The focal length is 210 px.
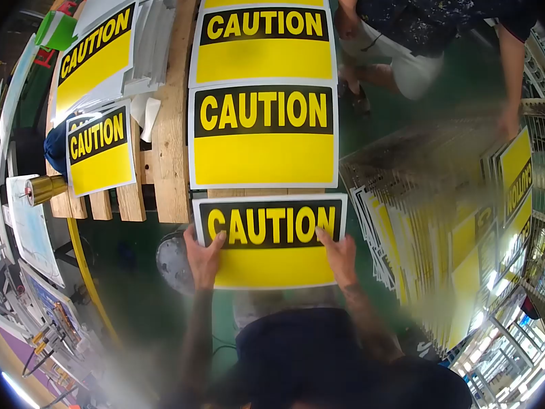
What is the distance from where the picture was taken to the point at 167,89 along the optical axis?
17.48 inches

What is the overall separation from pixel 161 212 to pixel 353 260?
52.1 centimetres

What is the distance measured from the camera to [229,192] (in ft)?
1.693

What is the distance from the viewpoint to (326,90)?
1.383 ft

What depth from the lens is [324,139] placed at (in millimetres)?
450

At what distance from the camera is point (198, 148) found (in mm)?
459

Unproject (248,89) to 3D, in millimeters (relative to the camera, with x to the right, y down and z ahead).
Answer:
(-55, -262, 423)

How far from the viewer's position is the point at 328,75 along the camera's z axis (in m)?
0.408

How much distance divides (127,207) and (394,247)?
1.002 m

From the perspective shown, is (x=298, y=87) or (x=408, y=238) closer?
(x=298, y=87)

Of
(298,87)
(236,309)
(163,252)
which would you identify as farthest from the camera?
(163,252)

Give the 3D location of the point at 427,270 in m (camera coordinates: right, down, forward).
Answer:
(0.518, 0.218, 0.531)

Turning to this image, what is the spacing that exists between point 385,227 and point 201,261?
70.0 cm

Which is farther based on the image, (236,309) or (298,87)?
(236,309)

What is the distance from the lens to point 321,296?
1.846 ft

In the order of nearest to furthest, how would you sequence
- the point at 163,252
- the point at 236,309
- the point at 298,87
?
the point at 298,87 → the point at 236,309 → the point at 163,252

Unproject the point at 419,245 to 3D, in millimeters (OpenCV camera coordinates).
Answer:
(469, 129, 536)

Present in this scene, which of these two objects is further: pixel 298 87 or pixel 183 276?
pixel 183 276

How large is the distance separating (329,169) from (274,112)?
0.592 feet

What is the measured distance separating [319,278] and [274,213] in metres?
0.222

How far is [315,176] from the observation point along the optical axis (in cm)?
47.4

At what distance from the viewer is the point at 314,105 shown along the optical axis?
43.2cm

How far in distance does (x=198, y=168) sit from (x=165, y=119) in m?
0.176
